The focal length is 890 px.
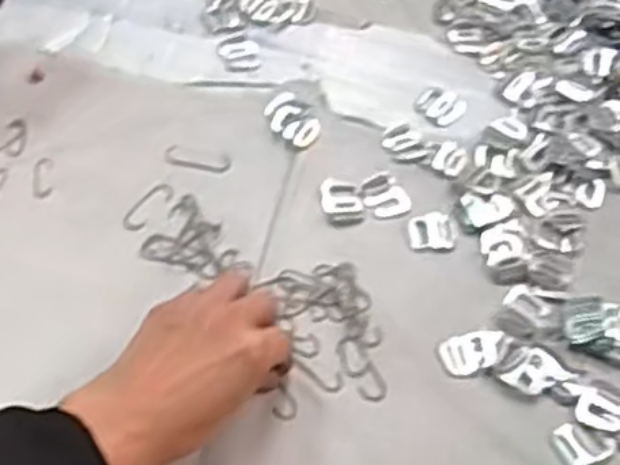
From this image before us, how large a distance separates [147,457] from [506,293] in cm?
26.5

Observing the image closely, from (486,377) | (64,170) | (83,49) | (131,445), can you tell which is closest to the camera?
(131,445)

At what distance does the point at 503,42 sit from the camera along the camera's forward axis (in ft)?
2.33

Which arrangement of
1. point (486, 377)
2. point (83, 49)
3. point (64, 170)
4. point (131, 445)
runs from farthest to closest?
point (83, 49), point (64, 170), point (486, 377), point (131, 445)

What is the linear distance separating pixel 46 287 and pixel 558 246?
0.34 meters

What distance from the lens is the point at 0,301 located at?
0.56 m

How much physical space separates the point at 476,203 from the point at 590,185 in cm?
8.6

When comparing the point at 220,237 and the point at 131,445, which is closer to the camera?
the point at 131,445

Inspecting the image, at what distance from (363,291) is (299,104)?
0.16m

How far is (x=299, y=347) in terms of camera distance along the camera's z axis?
21.82 inches

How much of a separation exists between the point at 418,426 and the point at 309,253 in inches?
5.16

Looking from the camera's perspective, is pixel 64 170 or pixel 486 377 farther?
pixel 64 170

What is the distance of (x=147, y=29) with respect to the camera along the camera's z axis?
2.286 ft

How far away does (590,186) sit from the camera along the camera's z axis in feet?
2.09

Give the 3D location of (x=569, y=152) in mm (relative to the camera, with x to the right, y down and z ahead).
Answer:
(187, -58, 646)

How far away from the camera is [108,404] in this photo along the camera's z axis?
43.1cm

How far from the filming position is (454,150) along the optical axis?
2.127ft

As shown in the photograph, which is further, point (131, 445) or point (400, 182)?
point (400, 182)

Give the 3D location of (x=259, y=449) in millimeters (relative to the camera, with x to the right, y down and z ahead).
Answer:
(-29, 123, 520)

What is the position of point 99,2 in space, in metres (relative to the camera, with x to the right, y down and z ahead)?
(-0.170, -0.186, 0.708)

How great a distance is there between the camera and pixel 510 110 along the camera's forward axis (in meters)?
0.67

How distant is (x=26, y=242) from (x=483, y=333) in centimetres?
29.9

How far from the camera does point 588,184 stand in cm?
63.6
